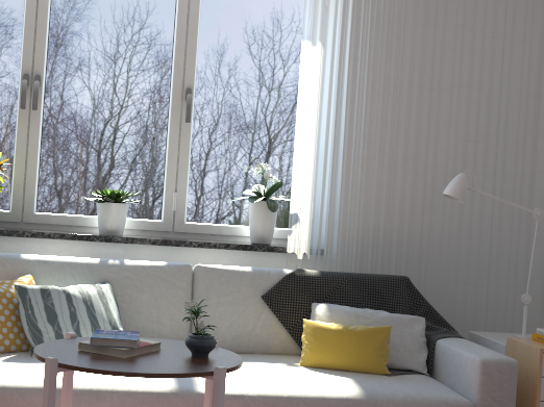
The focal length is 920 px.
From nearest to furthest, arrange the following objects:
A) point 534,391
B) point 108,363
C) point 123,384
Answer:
1. point 108,363
2. point 123,384
3. point 534,391

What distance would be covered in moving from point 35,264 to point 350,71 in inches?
70.9

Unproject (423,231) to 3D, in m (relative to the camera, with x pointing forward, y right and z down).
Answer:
(4.72, 0.77, 0.14)

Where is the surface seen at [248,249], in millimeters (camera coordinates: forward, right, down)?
(4571, -117, 227)

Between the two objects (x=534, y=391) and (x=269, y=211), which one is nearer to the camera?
(x=534, y=391)

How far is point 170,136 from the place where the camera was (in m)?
4.74

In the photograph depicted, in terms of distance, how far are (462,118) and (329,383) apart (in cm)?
175

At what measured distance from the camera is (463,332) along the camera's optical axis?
4.74 meters

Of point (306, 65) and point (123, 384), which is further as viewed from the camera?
point (306, 65)

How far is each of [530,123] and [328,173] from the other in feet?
3.63

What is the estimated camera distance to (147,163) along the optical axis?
4.76m

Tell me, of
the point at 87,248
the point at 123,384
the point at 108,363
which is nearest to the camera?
the point at 108,363

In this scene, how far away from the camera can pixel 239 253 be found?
4595mm

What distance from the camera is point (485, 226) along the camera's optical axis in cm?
477

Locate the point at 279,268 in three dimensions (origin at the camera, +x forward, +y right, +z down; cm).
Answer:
(464, 4, 32)

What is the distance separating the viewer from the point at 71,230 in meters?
4.66

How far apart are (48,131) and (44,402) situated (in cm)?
241

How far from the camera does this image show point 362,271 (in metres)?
4.63

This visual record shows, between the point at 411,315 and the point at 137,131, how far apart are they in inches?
66.3

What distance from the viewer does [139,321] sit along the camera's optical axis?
409cm

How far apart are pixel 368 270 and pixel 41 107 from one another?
1.84 m

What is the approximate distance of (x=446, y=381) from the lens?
3.93 meters

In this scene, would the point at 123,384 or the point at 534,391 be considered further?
the point at 534,391
